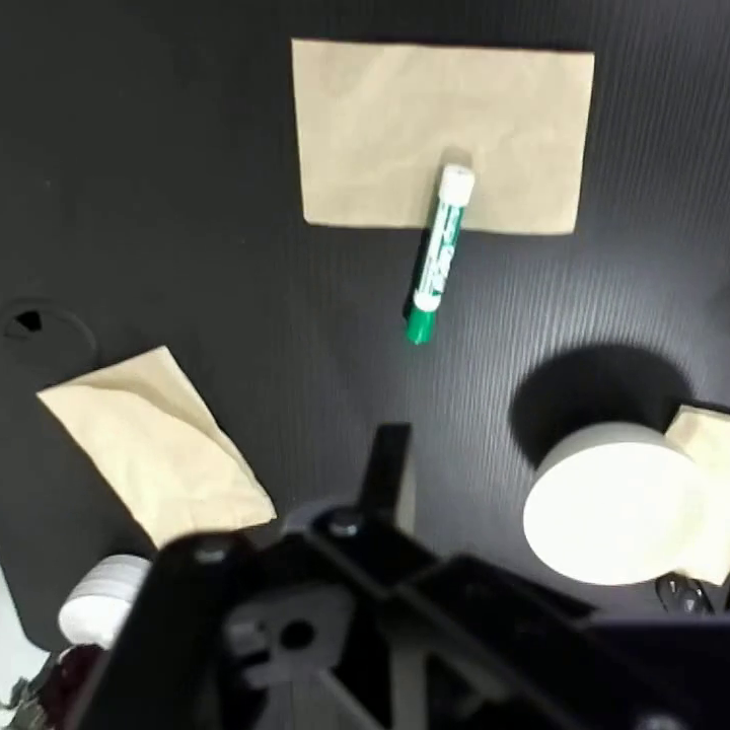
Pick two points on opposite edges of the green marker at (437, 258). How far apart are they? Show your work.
Actual span ≈ 11.9 cm
Opposite edges: (418, 343), (460, 165)
Span in pixels = √((460 − 418)² + (343 − 165)²) = 183 px
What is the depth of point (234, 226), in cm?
46.6
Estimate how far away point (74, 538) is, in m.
0.617
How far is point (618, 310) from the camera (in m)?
0.493
